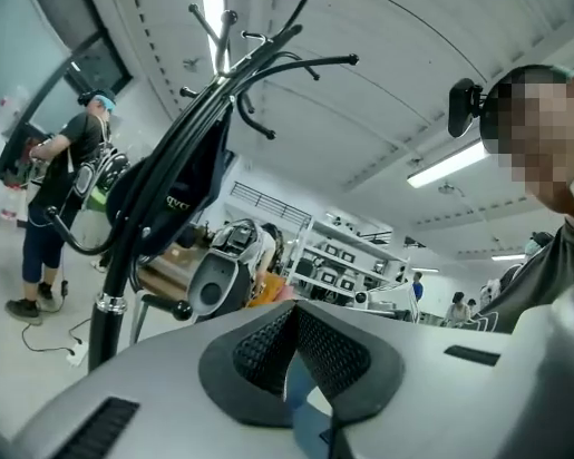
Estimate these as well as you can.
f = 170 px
Of the surface at x=309, y=128 and the surface at x=414, y=221, which is a longer way from the camera? surface at x=414, y=221
How far off is the surface at x=421, y=104 from whoever took this picture, in m? 1.08
the depth at the surface at x=219, y=119, in m? 0.24
Which of the surface at x=404, y=107 and the surface at x=319, y=226 is at the front, depth-wise? surface at x=404, y=107
